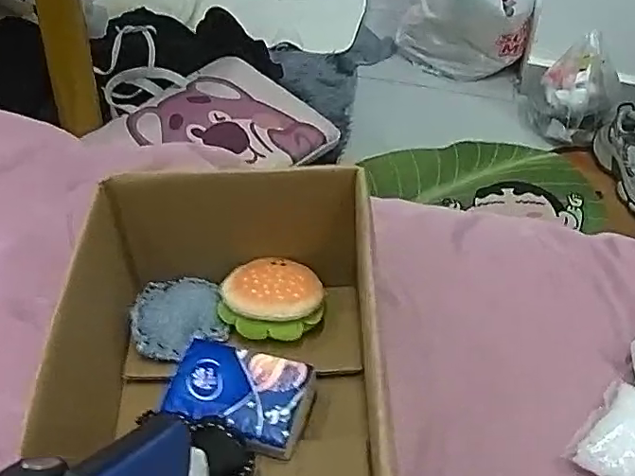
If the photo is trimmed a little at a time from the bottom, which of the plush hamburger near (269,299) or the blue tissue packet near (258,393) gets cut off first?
The blue tissue packet.
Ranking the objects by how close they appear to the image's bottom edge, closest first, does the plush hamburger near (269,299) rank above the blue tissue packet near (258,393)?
No.
